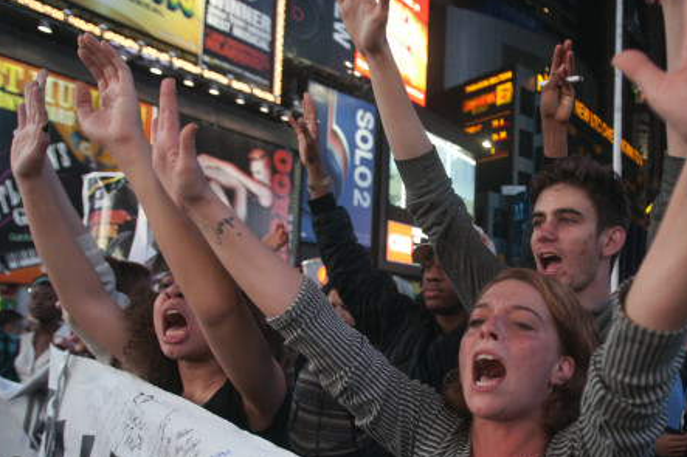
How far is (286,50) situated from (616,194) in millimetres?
18219

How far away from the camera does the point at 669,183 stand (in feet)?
4.80

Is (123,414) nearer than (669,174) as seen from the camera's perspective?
No

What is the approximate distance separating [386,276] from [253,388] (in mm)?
1182

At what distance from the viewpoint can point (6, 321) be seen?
8.07 meters

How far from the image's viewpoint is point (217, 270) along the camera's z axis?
192cm

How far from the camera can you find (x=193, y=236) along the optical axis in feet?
6.39

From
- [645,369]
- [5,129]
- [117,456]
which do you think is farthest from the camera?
[5,129]

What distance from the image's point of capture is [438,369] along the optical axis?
8.26ft

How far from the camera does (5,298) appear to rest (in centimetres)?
1190

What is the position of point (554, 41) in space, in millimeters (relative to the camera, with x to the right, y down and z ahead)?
(19939, -17672, 57767)

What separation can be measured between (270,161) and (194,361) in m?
16.3

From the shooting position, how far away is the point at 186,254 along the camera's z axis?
1.91 meters

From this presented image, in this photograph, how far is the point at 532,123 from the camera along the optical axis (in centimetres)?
4034

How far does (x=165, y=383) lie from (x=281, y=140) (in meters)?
16.7

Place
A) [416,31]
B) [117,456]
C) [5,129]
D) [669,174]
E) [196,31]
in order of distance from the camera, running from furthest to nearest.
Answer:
[416,31]
[196,31]
[5,129]
[117,456]
[669,174]

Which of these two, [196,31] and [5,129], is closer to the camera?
[5,129]

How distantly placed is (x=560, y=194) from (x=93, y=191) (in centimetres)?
711

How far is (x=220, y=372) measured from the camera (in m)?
2.26

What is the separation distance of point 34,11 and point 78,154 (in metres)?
3.01

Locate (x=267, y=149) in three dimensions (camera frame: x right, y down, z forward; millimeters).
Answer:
(-2259, -2342, 18334)

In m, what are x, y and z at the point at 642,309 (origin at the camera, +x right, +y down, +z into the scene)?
(0.54, 0.15, 1.09)

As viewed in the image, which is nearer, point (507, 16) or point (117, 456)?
point (117, 456)
